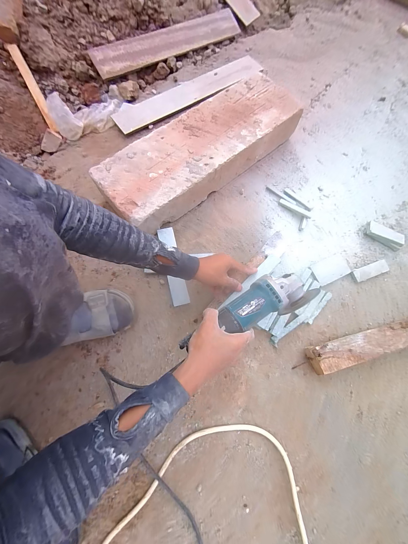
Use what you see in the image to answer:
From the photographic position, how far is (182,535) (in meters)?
0.378

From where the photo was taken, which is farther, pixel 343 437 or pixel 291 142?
pixel 291 142

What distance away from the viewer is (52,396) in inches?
17.42

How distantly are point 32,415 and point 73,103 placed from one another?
0.907 m

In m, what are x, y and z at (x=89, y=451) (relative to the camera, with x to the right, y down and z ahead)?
(-0.124, 0.195, 0.226)

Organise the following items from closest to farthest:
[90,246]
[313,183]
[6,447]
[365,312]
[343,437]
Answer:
[90,246] → [6,447] → [343,437] → [365,312] → [313,183]

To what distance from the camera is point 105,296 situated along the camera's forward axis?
0.467m

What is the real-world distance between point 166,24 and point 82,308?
3.474 ft

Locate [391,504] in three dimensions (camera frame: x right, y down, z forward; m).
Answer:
(0.365, 0.452, 0.404)

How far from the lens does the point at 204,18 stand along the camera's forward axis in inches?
32.25

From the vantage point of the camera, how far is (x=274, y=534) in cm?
38.6

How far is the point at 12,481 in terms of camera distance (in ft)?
0.703

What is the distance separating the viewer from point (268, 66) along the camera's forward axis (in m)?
0.812

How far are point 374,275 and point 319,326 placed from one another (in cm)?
21.4

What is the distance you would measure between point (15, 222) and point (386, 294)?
731 mm

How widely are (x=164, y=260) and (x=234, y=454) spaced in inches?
16.25

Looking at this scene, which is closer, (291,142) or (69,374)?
(69,374)

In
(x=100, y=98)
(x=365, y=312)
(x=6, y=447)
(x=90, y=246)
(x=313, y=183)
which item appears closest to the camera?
(x=90, y=246)

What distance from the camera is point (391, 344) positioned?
0.461 meters

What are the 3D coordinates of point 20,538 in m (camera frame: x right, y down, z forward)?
(-0.159, 0.231, 0.181)

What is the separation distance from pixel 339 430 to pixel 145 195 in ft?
2.194

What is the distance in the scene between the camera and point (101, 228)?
316mm
